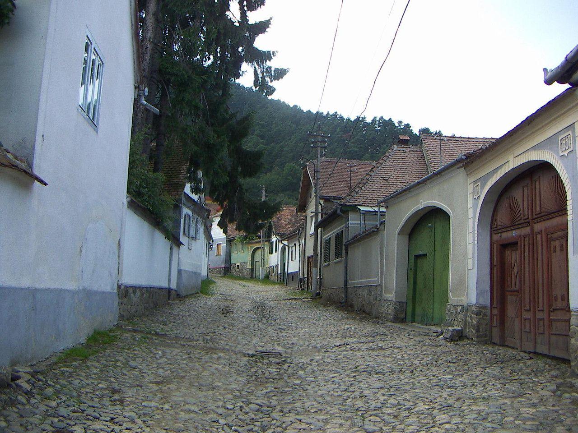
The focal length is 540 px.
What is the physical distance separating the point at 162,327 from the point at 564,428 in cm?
790

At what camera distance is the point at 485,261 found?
9586 mm

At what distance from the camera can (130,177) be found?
42.3 feet

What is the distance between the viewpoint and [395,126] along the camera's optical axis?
118ft

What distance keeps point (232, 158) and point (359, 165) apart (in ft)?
37.2

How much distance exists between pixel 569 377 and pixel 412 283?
24.2 ft

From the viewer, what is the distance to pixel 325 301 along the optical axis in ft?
73.4

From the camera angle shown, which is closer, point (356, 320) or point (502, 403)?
point (502, 403)

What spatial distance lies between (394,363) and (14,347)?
5232 millimetres

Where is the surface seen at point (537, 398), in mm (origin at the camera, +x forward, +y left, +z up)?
(5512, -2548, -1876)

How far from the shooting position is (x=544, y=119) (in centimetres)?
736

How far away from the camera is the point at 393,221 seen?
14586 mm

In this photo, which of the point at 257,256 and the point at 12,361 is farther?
the point at 257,256

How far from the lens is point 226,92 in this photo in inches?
703

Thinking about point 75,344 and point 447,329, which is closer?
point 75,344

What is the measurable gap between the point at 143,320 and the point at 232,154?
8.53 m

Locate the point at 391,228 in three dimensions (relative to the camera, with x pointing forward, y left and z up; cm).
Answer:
(1474, -281, -34)

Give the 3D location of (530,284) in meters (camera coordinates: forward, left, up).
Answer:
(8.23, -3.71, -1.04)

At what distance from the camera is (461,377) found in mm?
6875

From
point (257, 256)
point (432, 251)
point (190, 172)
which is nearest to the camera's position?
point (432, 251)

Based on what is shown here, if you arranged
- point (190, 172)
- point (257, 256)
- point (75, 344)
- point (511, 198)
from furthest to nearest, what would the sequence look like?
point (257, 256) → point (190, 172) → point (511, 198) → point (75, 344)

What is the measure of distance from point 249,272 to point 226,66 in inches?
1393

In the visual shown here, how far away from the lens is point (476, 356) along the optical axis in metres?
8.31
